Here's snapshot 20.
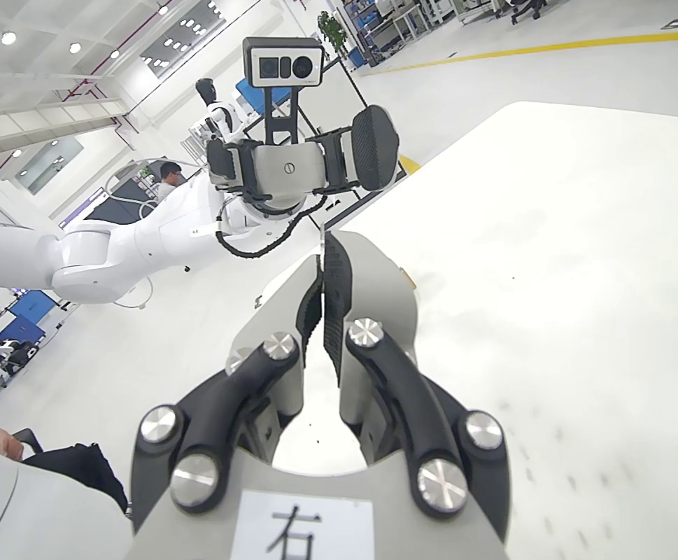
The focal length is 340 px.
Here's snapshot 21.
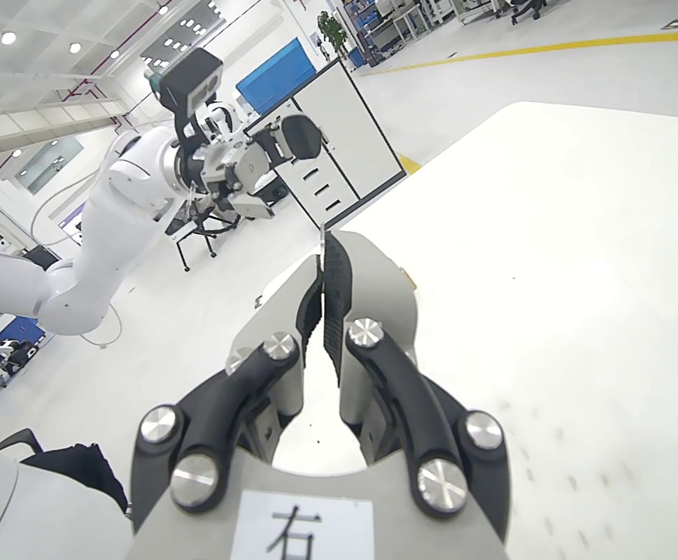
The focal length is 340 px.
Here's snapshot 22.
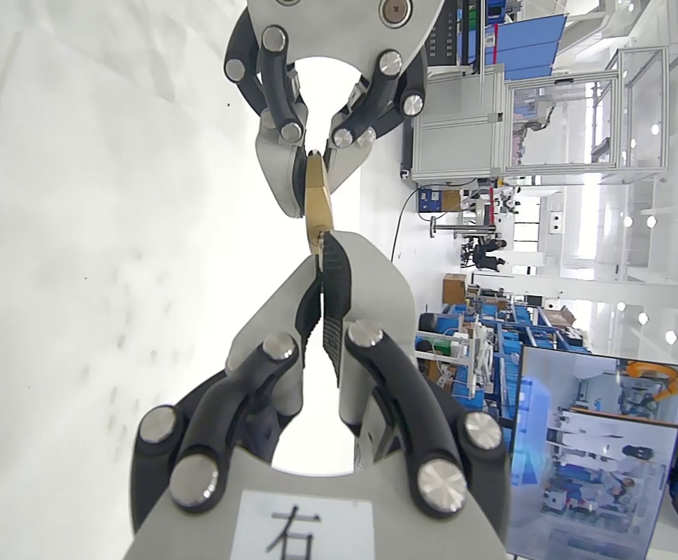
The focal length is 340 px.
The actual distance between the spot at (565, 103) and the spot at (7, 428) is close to three hundred eighty centimetres.
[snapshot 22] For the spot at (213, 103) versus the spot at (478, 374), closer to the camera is the spot at (213, 103).
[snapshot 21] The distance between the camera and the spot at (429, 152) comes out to two hundred forty-nine centimetres.
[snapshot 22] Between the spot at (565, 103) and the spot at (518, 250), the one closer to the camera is the spot at (565, 103).
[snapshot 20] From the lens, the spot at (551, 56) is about two hundred forty-one centimetres away.
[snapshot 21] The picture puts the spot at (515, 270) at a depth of thirty-six centimetres.
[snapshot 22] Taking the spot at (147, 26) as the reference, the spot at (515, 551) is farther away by two hundred eighteen centimetres.
